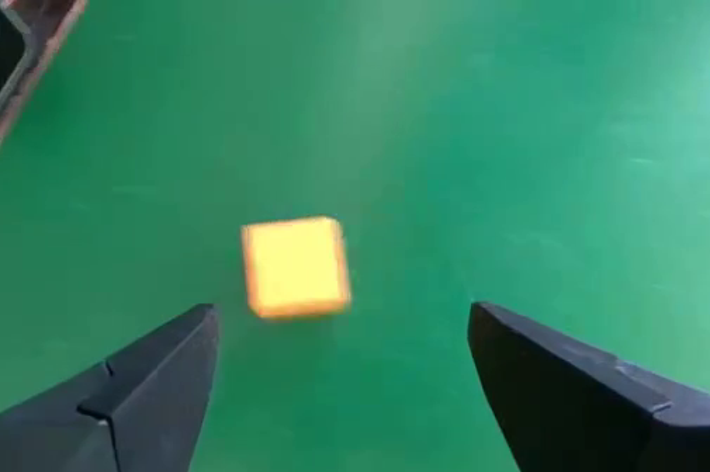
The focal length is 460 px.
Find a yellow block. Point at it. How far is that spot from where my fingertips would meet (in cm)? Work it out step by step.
Where the fingertips would meet: at (356, 329), depth ≈ 10.9 cm
Yellow block: at (297, 264), depth ≈ 15.2 cm
Forward = object depth − fingertip depth = 15.2 − 10.9 = 4.3 cm
Right of the fingertips ≈ -1.5 cm
Down from the fingertips ≈ -1.4 cm
Straight-line distance = √(forward² + right² + down²) = √(4.3² + (-1.5)² + (-1.4)²) = 4.8 cm
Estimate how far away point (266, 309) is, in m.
0.151
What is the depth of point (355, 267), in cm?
18.4
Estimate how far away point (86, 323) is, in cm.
17.3
